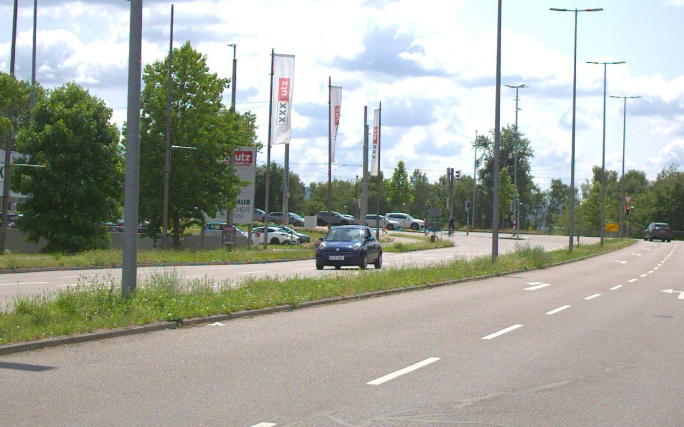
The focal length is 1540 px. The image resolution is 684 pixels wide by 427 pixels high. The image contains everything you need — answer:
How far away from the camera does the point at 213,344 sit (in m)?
17.3

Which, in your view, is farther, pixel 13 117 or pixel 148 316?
pixel 13 117

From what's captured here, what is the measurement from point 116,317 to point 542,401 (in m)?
6.21

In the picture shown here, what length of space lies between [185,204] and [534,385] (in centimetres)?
5899

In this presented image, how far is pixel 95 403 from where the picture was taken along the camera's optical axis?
1199cm

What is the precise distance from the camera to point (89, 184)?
61074mm

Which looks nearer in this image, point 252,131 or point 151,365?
point 151,365

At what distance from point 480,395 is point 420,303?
1282 cm

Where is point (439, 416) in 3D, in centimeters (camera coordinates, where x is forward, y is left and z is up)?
(1238, -79, -162)

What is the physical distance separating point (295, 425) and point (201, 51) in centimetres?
6398

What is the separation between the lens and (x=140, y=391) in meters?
12.8

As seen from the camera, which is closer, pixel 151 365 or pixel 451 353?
pixel 151 365

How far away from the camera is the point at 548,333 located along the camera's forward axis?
70.2 ft

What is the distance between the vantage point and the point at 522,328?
22.2m

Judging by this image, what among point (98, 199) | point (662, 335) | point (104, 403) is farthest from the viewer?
point (98, 199)

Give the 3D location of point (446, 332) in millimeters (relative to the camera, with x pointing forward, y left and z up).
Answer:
(20625, -1406, -1590)

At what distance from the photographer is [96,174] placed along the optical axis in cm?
6197

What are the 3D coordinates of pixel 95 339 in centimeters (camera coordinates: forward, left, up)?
(1651, 265, -135)

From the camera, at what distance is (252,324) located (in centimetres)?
2042

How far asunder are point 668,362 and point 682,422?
5567mm

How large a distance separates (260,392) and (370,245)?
1542 inches

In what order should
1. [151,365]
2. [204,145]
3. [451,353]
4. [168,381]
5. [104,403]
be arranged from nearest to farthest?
[104,403] → [168,381] → [151,365] → [451,353] → [204,145]

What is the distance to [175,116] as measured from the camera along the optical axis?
73.5 m
